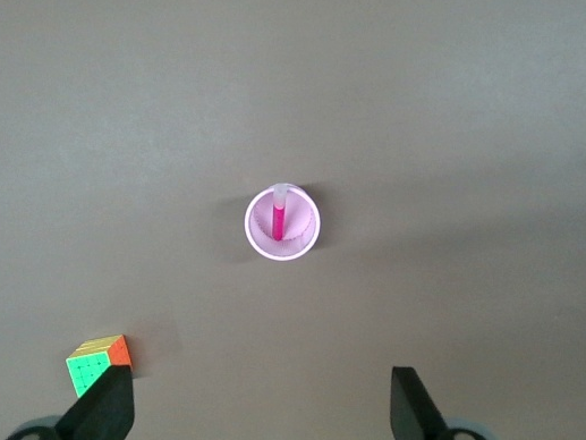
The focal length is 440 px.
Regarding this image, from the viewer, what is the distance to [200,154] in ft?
2.00

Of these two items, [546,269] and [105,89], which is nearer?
[105,89]

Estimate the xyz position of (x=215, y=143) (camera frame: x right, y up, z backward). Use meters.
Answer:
(-0.107, 0.106, -0.609)

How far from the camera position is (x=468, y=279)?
638mm

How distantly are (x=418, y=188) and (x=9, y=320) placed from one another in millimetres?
630

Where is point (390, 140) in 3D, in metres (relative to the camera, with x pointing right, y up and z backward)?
(0.134, 0.110, -0.608)

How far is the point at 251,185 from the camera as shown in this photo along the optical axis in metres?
0.62

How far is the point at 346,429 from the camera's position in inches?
26.52

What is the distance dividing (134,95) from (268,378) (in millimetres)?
451

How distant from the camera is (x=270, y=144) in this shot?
1.998 feet

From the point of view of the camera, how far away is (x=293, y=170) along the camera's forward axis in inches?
24.18

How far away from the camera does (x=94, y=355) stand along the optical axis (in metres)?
0.59

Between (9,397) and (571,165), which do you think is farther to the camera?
(9,397)

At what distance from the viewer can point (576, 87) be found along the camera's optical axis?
0.60 m

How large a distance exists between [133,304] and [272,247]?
0.779ft

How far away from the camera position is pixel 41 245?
0.63 m

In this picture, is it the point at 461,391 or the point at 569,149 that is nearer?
the point at 569,149

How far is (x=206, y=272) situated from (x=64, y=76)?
1.089ft

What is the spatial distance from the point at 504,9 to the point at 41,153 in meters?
0.66

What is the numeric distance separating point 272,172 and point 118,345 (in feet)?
1.10

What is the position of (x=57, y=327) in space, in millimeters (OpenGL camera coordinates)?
(-352, -160, -647)
